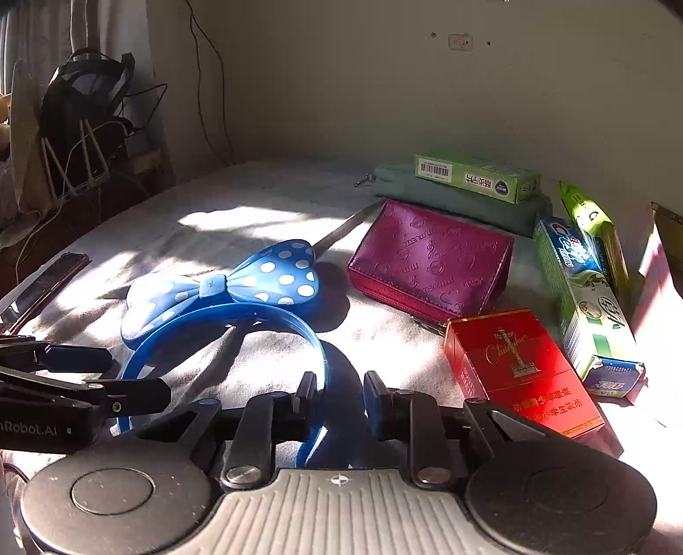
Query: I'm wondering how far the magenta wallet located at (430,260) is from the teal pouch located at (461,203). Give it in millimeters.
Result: 151 millimeters
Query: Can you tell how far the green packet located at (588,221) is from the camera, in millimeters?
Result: 188 millimeters
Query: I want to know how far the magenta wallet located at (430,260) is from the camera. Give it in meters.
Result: 0.193 meters
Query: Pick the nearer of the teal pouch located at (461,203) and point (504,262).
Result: point (504,262)
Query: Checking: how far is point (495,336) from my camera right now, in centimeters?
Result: 15.4 centimeters
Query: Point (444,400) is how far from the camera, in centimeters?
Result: 14.8 centimeters
